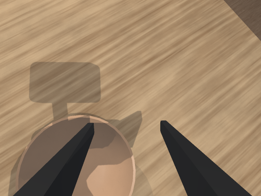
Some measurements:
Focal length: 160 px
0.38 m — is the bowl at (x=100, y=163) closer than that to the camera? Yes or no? yes
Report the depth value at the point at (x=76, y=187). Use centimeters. That's 21.4 cm.
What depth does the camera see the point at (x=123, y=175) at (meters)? 0.214 m, roughly.
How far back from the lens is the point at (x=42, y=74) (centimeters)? That's 24.7 cm.
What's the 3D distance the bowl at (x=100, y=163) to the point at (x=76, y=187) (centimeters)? About 4.3 cm, straight-line.
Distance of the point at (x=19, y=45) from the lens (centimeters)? Approximately 25.4 cm.
